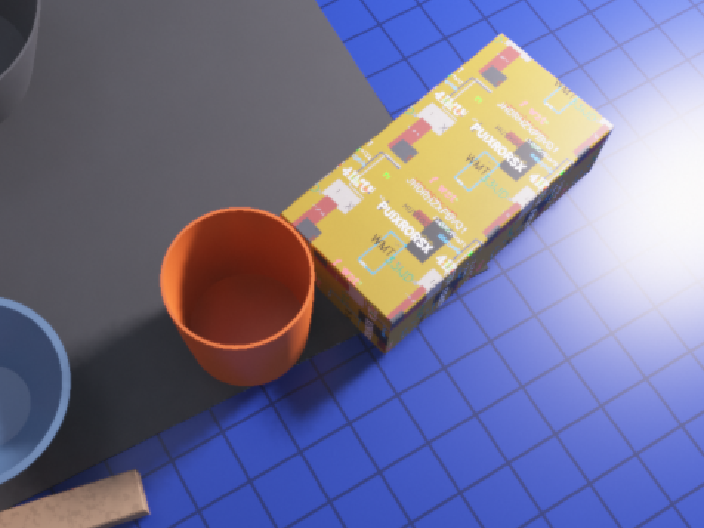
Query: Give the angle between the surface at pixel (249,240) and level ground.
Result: about 87 deg
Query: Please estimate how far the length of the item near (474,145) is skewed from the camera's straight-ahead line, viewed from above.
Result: about 42 deg
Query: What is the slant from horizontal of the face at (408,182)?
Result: about 0 deg
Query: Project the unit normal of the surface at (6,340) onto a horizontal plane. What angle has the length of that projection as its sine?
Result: about 50 deg
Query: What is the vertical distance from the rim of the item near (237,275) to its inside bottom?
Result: about 7 centimetres
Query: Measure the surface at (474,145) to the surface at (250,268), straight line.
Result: about 13 centimetres
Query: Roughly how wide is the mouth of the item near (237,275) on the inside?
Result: about 7 centimetres
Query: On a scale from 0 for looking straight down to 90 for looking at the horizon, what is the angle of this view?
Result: about 24 deg
